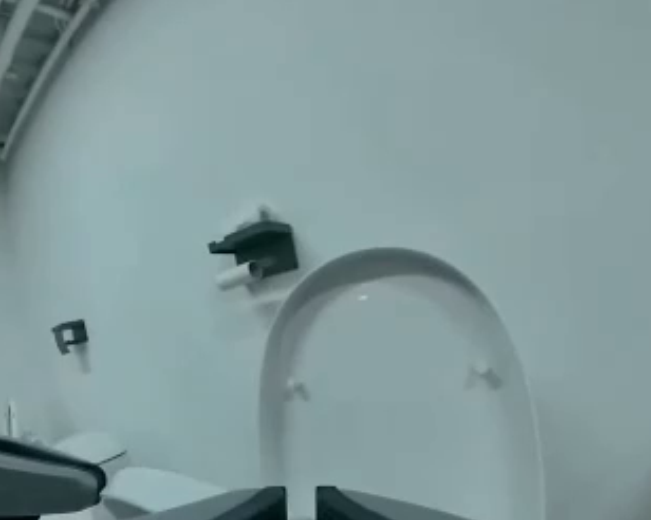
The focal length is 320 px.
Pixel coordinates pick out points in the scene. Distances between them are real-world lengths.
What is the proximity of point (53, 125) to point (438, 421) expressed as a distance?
204.4 centimetres

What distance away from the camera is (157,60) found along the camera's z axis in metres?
0.937

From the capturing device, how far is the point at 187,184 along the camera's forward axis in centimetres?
84.8

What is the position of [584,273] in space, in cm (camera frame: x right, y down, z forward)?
(42.1, 0.4, 45.7)

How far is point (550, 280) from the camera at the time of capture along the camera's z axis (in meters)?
0.481

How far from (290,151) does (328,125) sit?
9.9 cm

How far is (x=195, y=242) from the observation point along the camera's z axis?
0.830 m

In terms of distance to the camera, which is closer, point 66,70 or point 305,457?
point 305,457

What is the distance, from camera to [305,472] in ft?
1.311

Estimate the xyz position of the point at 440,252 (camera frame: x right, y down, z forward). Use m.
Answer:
(0.204, -0.017, 0.564)

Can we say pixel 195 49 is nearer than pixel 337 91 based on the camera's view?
No

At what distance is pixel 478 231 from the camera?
53.7cm

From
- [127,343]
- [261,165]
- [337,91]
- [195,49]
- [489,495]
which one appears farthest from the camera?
[127,343]

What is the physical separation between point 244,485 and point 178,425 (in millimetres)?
298

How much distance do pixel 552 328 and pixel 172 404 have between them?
1.030 m

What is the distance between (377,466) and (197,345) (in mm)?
635

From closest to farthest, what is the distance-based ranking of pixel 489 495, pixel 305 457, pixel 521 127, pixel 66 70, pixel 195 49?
pixel 489 495 → pixel 305 457 → pixel 521 127 → pixel 195 49 → pixel 66 70

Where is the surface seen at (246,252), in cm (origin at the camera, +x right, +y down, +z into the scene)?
(-17.9, -2.0, 72.3)

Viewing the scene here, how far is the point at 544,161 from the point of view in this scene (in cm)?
49.3

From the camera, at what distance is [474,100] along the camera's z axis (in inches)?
21.51

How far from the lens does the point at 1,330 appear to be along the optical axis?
1467 mm

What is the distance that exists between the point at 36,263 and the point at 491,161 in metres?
2.065

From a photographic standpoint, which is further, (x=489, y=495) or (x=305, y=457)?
(x=305, y=457)
